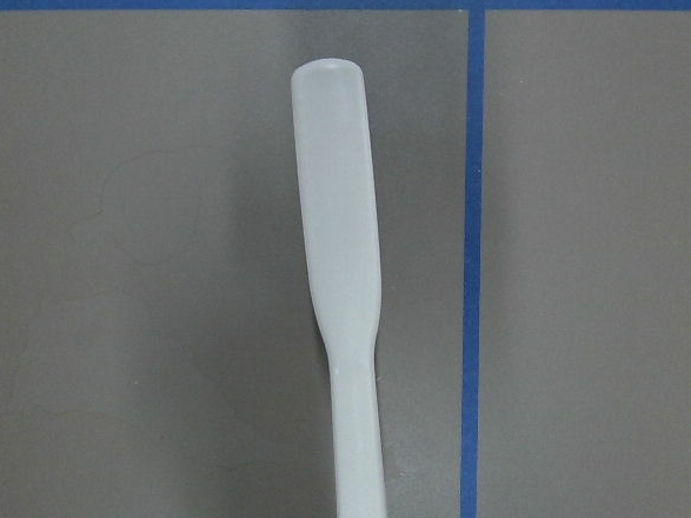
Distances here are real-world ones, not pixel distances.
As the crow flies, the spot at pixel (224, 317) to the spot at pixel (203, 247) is 45 millimeters.
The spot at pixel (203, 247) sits 337 millimeters from the camera.
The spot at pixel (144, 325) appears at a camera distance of 338 millimeters.
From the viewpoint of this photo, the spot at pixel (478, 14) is 331 millimeters away.
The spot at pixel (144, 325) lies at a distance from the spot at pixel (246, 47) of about 183 millimeters.
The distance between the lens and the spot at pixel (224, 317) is 336 millimeters.
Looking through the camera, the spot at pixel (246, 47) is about 336 millimeters away.
